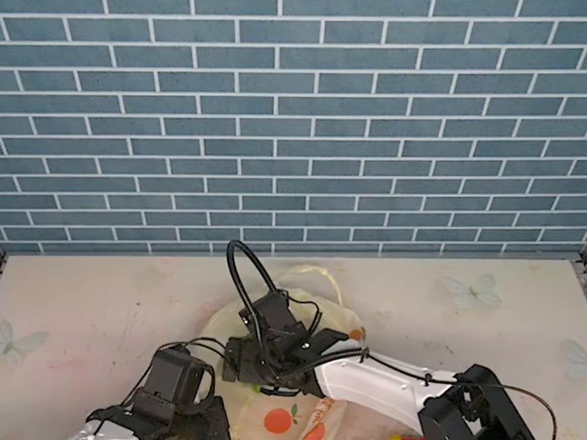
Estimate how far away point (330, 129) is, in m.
1.053
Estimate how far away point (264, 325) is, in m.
0.825
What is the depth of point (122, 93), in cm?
100.1
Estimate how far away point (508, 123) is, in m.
1.050
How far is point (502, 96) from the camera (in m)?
1.005
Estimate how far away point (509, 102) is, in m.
1.017
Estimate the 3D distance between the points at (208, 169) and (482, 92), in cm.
47.0
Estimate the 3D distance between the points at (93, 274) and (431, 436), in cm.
81.9
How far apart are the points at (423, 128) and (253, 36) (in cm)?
32.3
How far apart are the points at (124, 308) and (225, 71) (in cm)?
45.3
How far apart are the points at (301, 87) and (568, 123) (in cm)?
45.0
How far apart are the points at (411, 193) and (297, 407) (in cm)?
45.4
